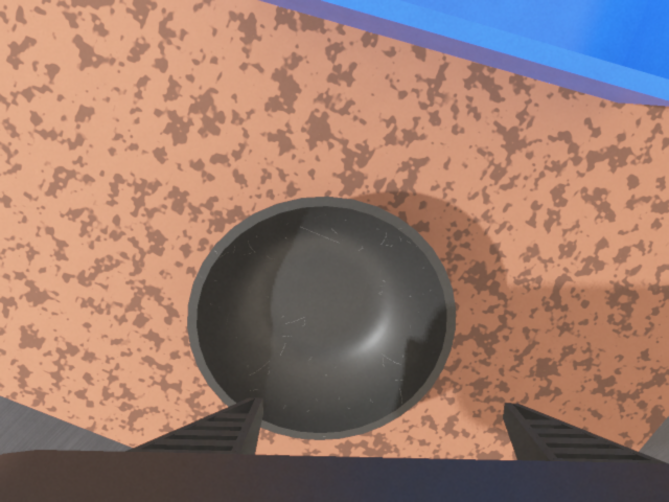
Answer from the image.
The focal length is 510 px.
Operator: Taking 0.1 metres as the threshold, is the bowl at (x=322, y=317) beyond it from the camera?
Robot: yes
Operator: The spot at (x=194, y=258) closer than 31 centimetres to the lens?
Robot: yes
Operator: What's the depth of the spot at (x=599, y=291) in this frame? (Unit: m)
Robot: 0.197
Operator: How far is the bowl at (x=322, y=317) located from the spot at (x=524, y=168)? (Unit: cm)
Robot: 9.0
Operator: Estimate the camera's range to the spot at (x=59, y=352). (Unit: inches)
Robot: 7.7
